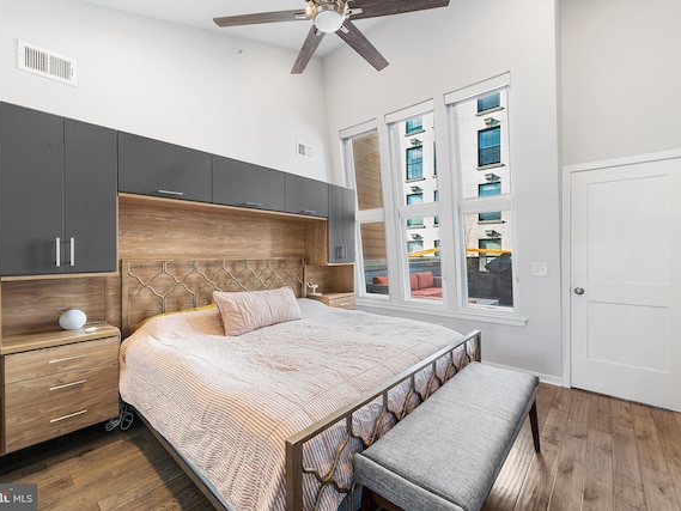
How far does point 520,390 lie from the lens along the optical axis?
5.94 ft

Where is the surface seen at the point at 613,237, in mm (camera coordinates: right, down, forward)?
(2422, -159, 2861)

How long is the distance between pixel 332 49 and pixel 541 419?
15.6ft

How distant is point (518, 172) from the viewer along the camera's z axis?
3.18 meters

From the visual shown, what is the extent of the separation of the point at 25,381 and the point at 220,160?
6.67ft

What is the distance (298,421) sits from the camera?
48.0 inches

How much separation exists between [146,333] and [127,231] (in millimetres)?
895

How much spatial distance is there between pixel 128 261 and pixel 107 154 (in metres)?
0.86

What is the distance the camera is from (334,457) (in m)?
1.25

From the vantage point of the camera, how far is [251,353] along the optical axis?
2072 millimetres

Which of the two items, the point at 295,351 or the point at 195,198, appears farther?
the point at 195,198

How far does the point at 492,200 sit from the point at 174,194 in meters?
3.10

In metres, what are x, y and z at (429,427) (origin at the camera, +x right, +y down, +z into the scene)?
(0.40, 0.78, 1.44)

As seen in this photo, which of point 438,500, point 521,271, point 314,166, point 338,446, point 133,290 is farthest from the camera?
point 314,166

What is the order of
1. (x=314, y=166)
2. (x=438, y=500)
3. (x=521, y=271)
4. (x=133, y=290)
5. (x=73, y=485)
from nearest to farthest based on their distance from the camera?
1. (x=438, y=500)
2. (x=73, y=485)
3. (x=133, y=290)
4. (x=521, y=271)
5. (x=314, y=166)

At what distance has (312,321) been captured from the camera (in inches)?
117

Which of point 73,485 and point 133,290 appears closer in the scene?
point 73,485

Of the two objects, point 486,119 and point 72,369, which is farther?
point 486,119

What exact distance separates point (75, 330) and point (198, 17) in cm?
292

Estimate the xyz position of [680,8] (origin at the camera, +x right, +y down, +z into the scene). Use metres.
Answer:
(2.69, -1.95, 2.56)

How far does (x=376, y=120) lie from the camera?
13.5ft

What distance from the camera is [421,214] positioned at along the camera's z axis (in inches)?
158

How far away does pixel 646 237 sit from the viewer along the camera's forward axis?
8.92 ft
